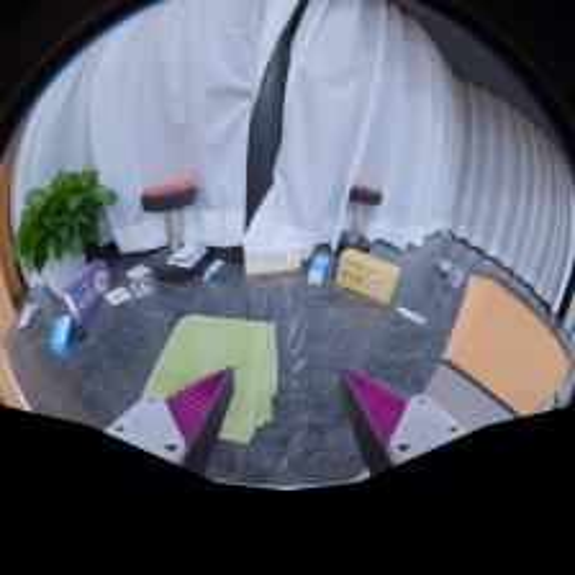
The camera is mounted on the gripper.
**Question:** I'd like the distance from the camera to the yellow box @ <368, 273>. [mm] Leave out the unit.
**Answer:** 594

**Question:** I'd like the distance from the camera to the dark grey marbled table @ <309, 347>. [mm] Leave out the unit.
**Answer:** 454

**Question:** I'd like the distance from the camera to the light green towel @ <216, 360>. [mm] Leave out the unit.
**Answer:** 373

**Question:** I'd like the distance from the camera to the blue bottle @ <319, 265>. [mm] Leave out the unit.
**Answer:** 667

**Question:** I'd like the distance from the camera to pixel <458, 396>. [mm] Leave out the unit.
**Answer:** 1185

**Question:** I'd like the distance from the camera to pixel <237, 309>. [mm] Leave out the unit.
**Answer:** 532

